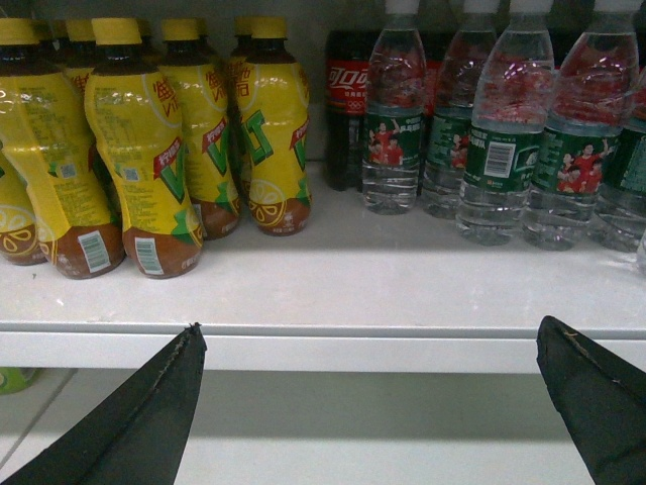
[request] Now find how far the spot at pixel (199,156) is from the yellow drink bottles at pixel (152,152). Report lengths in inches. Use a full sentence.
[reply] Going straight from the yellow drink bottles at pixel (152,152) to the spot at pixel (199,156) covers 2.9 inches.
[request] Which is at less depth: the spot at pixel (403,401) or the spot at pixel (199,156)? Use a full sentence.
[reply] Of the spot at pixel (403,401) and the spot at pixel (199,156), the camera is closer to the spot at pixel (199,156).
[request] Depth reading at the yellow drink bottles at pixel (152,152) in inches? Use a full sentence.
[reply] The distance from the camera to the yellow drink bottles at pixel (152,152) is 12.0 inches.
